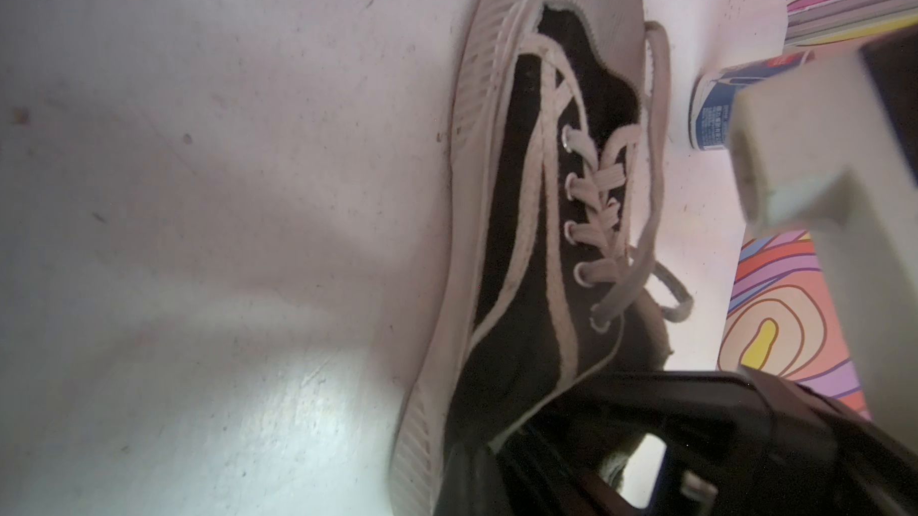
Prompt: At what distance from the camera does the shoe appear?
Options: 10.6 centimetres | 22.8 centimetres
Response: 10.6 centimetres

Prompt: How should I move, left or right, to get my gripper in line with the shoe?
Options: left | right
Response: right

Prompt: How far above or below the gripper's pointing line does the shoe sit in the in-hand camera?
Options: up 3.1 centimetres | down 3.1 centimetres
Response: up 3.1 centimetres

